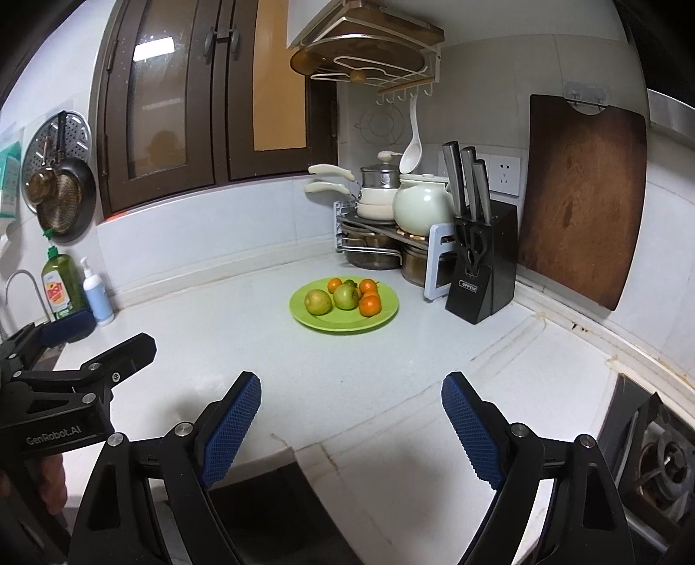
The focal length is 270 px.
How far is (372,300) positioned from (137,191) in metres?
0.70

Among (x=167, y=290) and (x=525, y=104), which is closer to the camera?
(x=525, y=104)

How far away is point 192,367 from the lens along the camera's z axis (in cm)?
37.8

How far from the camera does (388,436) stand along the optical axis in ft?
0.93

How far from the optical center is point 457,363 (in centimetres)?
39.0

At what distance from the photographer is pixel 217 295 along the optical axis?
1.976 feet

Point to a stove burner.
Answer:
(669, 470)

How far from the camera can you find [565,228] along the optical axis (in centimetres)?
38.6

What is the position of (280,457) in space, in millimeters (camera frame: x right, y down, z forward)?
(-83, 184, 262)

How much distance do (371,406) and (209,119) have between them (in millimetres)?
795

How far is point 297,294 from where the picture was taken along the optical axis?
565 mm

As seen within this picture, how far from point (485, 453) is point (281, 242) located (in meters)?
0.77

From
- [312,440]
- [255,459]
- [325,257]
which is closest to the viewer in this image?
[255,459]

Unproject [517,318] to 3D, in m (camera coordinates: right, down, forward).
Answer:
(0.355, 0.043, 0.493)

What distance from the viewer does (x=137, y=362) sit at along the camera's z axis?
106 millimetres

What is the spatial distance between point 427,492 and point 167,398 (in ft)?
1.22

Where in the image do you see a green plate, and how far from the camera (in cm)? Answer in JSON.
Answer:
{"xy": [322, 324], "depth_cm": 46.9}

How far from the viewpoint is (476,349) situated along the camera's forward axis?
0.42 metres
